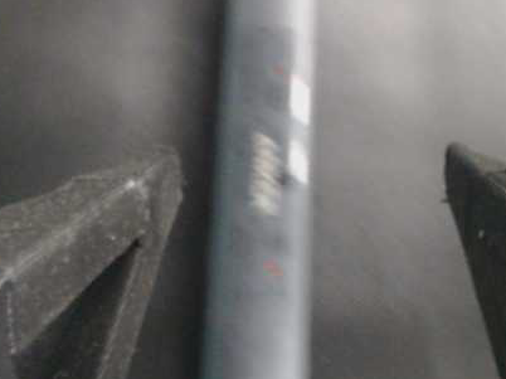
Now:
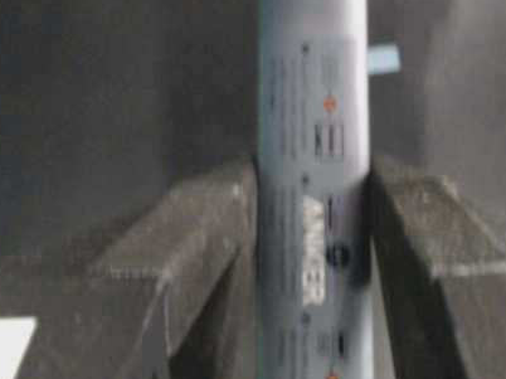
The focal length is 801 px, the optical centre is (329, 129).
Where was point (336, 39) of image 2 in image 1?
moved
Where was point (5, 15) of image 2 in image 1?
out of view
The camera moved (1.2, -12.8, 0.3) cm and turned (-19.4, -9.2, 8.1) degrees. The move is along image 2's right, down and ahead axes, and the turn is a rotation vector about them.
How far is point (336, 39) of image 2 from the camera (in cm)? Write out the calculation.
Same point in image 1: it moved, so can't triangulate
Depth by eye ≈ 15.2 cm
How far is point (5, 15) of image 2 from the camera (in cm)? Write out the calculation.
Same point in image 1: out of view, so can't triangulate
Depth by eye ≈ 20.6 cm
